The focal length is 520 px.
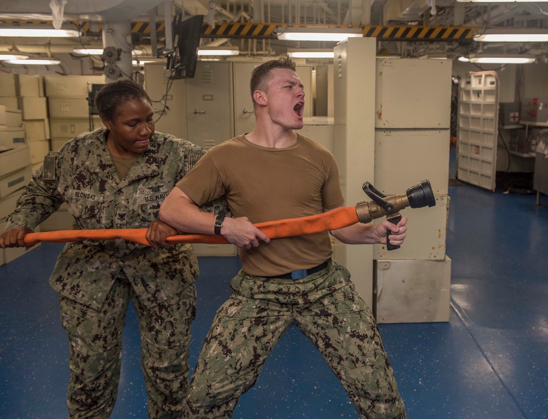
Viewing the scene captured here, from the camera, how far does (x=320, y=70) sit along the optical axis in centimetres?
826

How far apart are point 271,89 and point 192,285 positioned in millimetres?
1025

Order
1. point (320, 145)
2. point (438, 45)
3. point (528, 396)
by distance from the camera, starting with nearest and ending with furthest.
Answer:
point (320, 145)
point (528, 396)
point (438, 45)

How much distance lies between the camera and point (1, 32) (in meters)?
5.95

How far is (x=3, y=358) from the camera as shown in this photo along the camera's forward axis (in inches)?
145

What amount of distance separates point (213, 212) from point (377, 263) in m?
2.21

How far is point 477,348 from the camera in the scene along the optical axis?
3738mm

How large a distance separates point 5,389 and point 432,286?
3.14 meters

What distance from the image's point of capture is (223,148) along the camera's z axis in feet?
7.03

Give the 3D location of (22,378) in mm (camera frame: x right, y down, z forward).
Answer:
(-1647, 1110, 3385)

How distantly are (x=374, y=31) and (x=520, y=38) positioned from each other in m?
2.08

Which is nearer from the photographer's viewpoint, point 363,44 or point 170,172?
point 170,172

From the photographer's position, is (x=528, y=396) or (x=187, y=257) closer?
(x=187, y=257)

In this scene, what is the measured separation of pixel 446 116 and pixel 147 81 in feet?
12.1

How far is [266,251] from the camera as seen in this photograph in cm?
212

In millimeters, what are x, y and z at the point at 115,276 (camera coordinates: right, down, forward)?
(-718, 303, 2344)

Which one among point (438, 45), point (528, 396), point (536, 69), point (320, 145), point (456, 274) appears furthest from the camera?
point (536, 69)

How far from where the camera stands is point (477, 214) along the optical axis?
7918mm

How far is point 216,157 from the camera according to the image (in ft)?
6.93

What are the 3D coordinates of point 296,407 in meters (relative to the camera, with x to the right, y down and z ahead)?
(0.13, 1.16, 3.03)

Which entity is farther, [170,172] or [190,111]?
[190,111]

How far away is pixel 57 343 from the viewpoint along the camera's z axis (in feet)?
12.9

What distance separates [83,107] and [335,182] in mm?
6442
